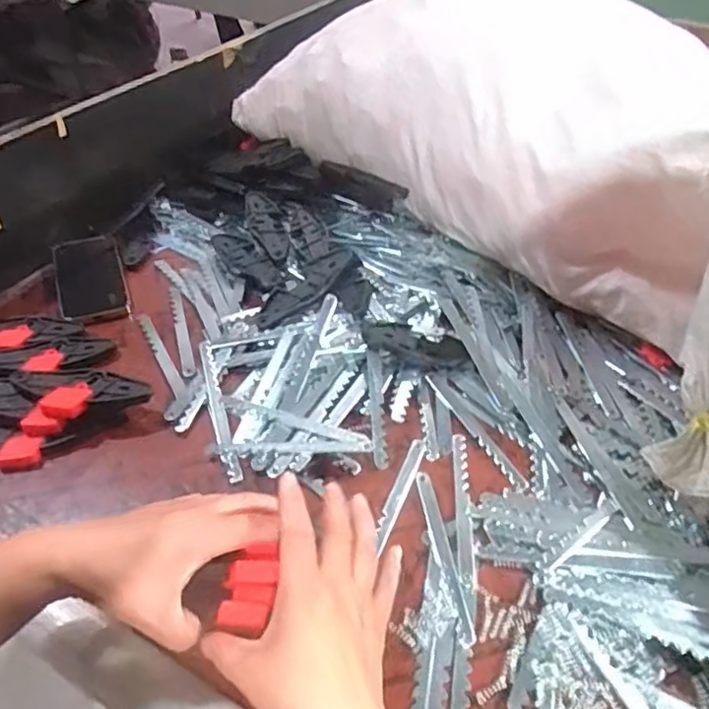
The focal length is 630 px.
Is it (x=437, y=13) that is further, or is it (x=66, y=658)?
(x=437, y=13)

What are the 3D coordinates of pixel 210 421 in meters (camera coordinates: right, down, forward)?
(-0.133, 0.062, 0.580)

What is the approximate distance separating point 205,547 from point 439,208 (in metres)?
0.498

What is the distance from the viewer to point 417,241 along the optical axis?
29.36 inches

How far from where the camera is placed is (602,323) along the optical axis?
2.254ft

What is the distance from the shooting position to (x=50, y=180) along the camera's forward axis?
0.749 meters

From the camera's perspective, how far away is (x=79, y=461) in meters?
0.547

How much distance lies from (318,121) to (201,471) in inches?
19.17

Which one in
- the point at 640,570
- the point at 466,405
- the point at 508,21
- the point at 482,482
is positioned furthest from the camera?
the point at 508,21

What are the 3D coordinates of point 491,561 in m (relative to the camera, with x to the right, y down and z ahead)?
(0.107, 0.161, 0.487)

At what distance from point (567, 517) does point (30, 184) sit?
2.215 ft

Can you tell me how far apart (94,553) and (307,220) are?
48.6 centimetres

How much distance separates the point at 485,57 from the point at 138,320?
47.2 cm

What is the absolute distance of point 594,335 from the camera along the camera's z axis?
67.5 cm

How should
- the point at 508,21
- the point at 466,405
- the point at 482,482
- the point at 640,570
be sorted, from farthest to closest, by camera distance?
the point at 508,21
the point at 466,405
the point at 482,482
the point at 640,570

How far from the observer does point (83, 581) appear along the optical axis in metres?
0.377

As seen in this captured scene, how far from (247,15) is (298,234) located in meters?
1.055

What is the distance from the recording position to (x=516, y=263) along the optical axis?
0.690 meters

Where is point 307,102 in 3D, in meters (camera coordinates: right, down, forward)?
(-0.060, -0.324, 0.809)

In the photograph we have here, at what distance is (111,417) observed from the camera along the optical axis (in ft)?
1.888

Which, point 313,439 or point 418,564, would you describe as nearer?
point 418,564

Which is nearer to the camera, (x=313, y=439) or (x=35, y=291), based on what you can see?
(x=313, y=439)

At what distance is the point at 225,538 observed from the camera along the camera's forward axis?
41.4 cm
